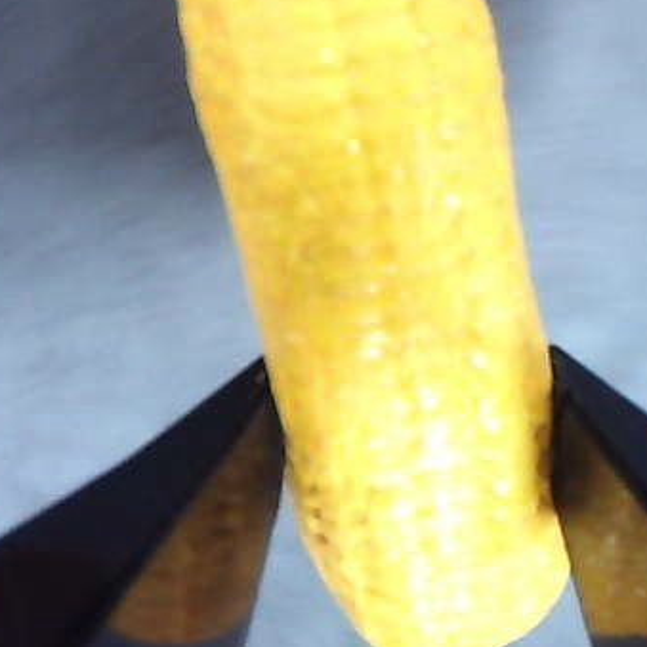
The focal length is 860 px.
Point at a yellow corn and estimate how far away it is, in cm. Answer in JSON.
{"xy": [348, 84], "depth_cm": 9.9}
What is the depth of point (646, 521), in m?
0.096
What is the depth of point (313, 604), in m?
0.199
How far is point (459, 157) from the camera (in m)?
0.105
